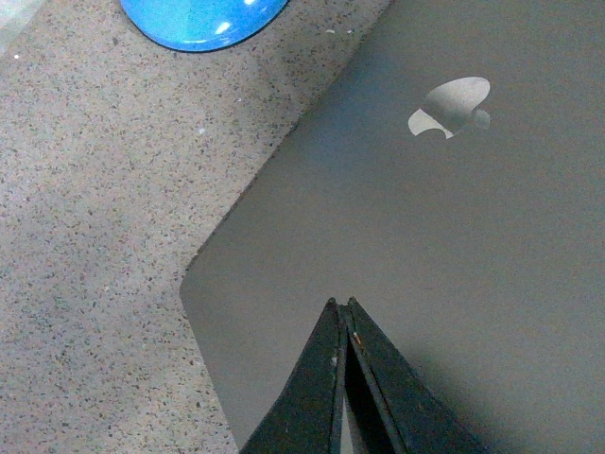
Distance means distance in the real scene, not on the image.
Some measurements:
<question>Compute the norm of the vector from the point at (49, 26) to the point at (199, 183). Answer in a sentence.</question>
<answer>In the real scene, the point at (49, 26) and the point at (199, 183) are separated by 18.4 cm, point to point.</answer>
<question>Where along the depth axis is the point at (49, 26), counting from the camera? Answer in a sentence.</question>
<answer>The z-distance from the camera to the point at (49, 26) is 28.7 cm.</answer>
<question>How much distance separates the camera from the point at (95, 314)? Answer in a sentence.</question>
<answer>As far as I can tell, the point at (95, 314) is 24.4 cm from the camera.</answer>
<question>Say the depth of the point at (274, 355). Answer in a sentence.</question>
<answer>In camera coordinates, the point at (274, 355) has a depth of 21.5 cm.</answer>
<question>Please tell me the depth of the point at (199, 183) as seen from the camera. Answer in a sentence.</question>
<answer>The distance from the camera to the point at (199, 183) is 24.5 cm.</answer>
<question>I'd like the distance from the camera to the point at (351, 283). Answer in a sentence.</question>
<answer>The camera sees the point at (351, 283) at a depth of 20.8 cm.</answer>
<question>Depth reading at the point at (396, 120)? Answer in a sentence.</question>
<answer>The point at (396, 120) lies at roughly 22.1 cm from the camera.</answer>
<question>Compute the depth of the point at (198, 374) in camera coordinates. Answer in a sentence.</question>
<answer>Relative to the camera, the point at (198, 374) sits at a depth of 22.6 cm.</answer>
